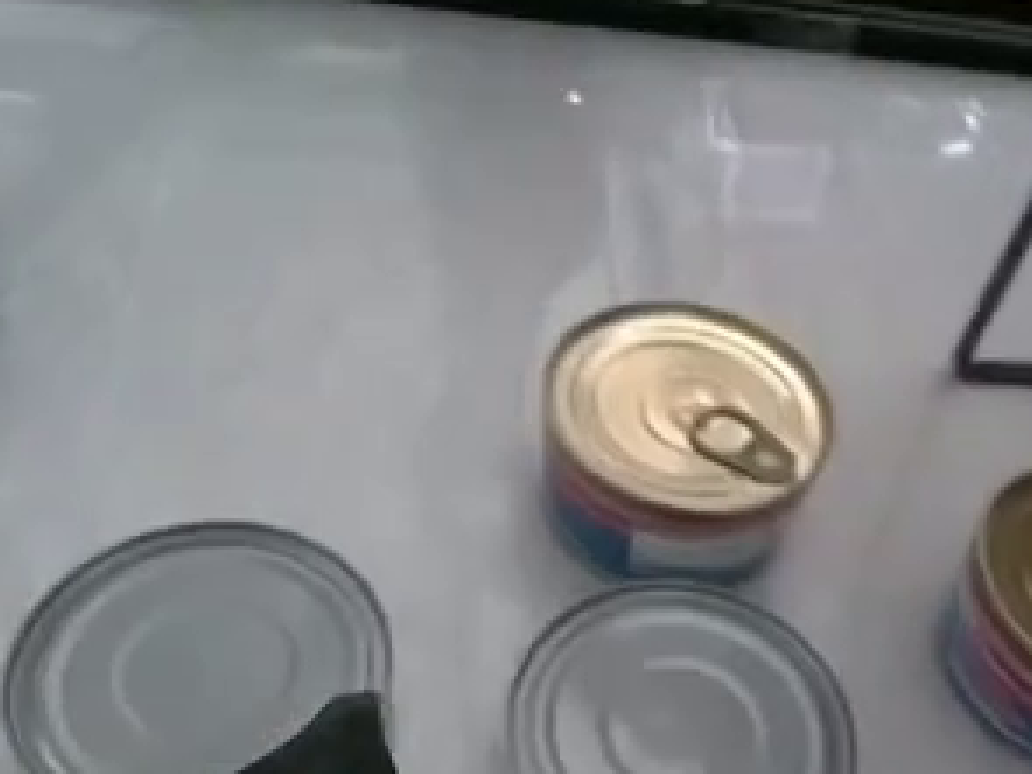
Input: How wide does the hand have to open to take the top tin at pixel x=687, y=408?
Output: 84 mm
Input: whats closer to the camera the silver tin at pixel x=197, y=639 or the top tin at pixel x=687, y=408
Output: the silver tin
